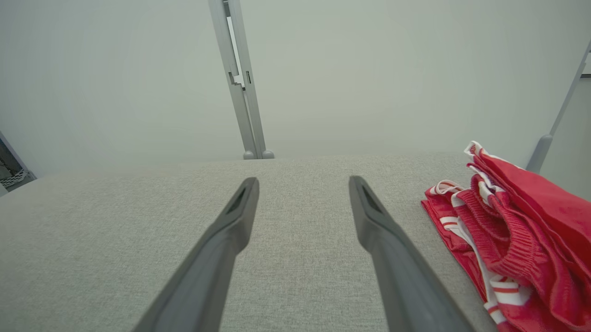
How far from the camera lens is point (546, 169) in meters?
0.755

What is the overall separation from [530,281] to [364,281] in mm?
126

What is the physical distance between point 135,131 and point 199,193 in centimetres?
60.9

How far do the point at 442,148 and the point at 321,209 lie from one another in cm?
64.0

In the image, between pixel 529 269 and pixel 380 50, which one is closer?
pixel 529 269

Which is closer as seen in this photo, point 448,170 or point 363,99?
point 448,170

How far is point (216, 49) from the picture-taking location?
0.643m

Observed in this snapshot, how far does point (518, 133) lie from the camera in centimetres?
70.5

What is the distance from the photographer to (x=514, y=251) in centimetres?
15.7

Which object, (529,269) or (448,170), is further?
(448,170)

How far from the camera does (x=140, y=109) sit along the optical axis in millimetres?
748

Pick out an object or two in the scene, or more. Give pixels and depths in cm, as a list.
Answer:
- garment (521, 240): 16.0 cm

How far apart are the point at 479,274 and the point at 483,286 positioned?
10 millimetres

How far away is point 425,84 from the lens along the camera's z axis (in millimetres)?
653

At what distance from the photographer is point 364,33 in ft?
1.963

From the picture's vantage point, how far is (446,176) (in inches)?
14.26

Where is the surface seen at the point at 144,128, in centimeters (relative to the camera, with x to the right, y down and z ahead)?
(-52.7, -13.0, 78.3)

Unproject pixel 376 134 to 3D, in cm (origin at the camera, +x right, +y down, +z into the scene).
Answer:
(26.4, -10.0, 74.1)
